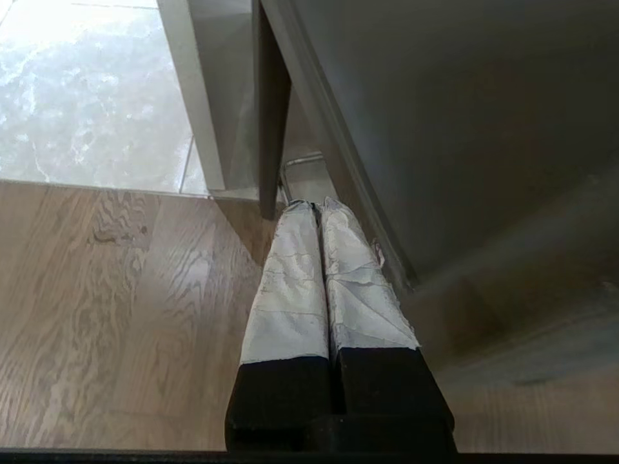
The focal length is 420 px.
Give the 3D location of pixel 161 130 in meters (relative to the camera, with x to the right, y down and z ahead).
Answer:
(-0.355, -0.244, 0.985)

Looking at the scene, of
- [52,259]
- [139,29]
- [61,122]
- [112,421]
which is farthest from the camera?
[139,29]

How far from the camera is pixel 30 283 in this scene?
79.5cm

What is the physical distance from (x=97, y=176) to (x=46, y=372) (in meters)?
0.427

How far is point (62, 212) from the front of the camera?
86.8 centimetres

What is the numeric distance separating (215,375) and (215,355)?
36 mm

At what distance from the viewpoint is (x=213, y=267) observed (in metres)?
0.840

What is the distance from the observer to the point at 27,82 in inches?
40.03

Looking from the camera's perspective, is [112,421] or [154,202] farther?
[154,202]

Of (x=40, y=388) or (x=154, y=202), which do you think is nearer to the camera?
(x=40, y=388)

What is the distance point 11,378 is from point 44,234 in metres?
0.290

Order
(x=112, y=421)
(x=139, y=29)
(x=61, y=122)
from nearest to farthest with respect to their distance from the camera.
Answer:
(x=112, y=421) → (x=61, y=122) → (x=139, y=29)

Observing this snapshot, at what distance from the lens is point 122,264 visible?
0.828 meters

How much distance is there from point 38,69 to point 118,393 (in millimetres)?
861

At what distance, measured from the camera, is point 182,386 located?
737 millimetres

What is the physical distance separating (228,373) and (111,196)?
46.4 cm

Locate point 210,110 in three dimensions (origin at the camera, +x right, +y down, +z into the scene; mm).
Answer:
(-168, -205, 700)

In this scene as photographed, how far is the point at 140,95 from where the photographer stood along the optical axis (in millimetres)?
1029

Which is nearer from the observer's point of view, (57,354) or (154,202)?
(57,354)

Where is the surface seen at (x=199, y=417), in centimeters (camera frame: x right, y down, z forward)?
(-19.3, 32.6, 71.7)

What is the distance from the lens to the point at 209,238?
86.9 centimetres

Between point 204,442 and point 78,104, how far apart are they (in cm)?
83.9

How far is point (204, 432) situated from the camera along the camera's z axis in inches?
27.84
